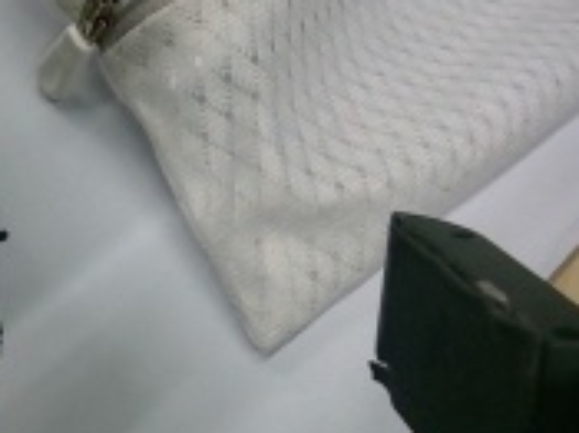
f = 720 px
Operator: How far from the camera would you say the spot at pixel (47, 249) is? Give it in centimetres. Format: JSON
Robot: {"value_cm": 15.4}
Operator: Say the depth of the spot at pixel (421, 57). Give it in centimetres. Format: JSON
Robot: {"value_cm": 19.3}
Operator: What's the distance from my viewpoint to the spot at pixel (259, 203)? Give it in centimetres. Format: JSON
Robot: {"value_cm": 16.3}
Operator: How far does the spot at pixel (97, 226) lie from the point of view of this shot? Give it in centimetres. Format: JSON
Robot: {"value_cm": 16.0}
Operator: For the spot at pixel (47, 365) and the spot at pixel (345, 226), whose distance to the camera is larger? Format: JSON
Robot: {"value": "spot at pixel (345, 226)"}
